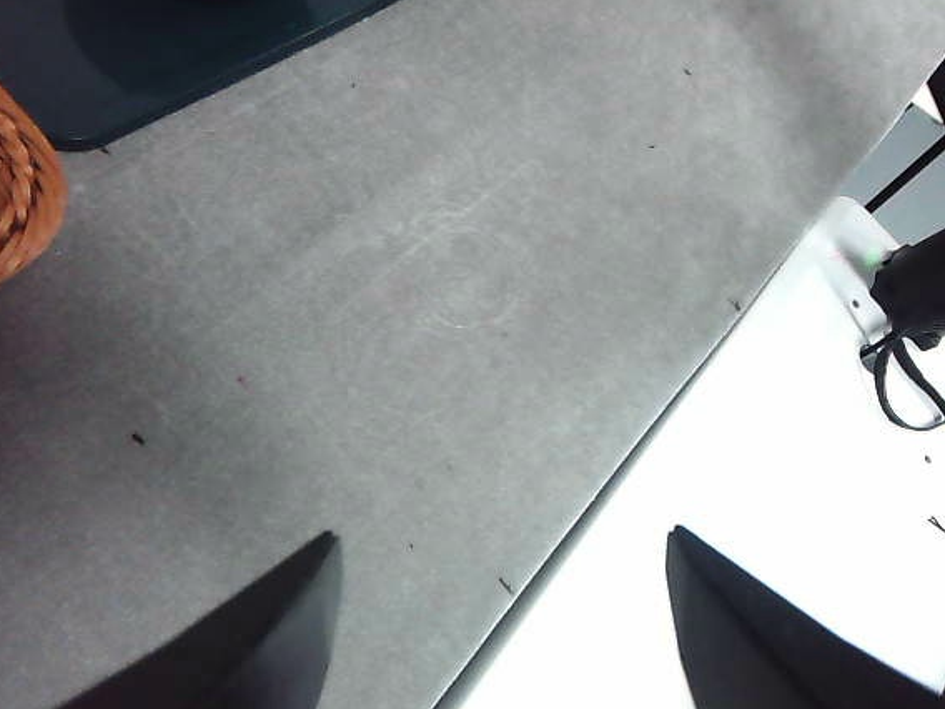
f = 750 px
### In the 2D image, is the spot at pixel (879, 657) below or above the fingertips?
Below

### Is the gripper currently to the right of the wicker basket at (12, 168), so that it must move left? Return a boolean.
True

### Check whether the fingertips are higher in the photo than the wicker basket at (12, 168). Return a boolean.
False

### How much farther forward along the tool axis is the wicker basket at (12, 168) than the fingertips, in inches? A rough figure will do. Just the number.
5

